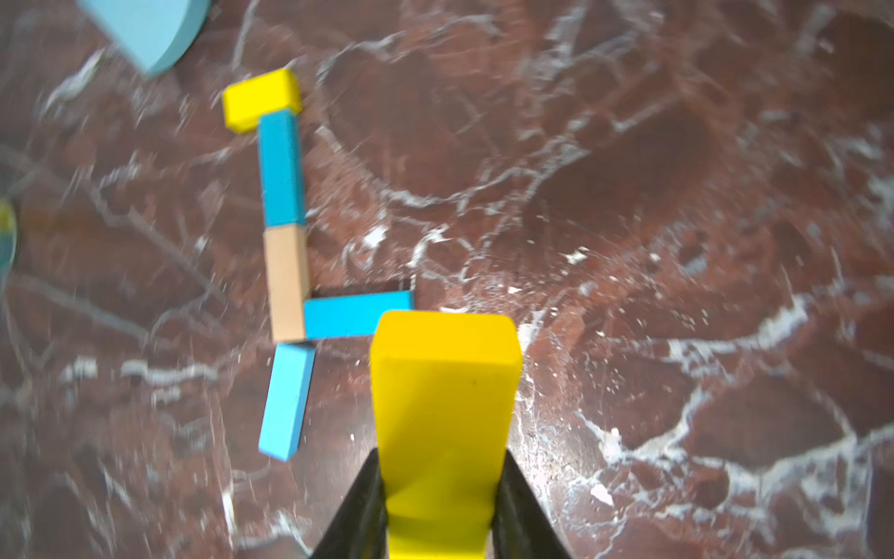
Determine whether the teal block near column 293, row 359 is narrower than 7.9 cm. (yes/no)
Answer:
yes
What gripper opening do I need for the tan block near column 284, row 239? Measure in cm.
Answer:
3.5 cm
I'd like the distance from the camera to the teal block near column 293, row 359. Measure in cm.
Answer:
25.9 cm
The teal block near column 293, row 359, length end to end? Measure in cm.
Answer:
9.1 cm
Which is nearer in depth, the tan block near column 284, row 239 or the long yellow block near column 445, row 362?
Answer:
the long yellow block
